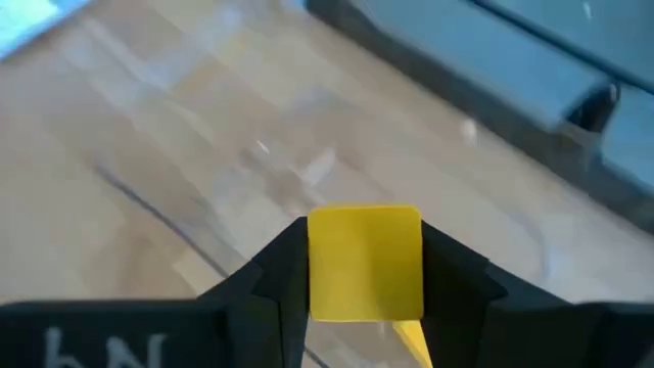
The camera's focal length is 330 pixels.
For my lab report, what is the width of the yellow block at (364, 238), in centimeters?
~2.9 cm
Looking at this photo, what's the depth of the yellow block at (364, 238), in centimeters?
~8.7 cm
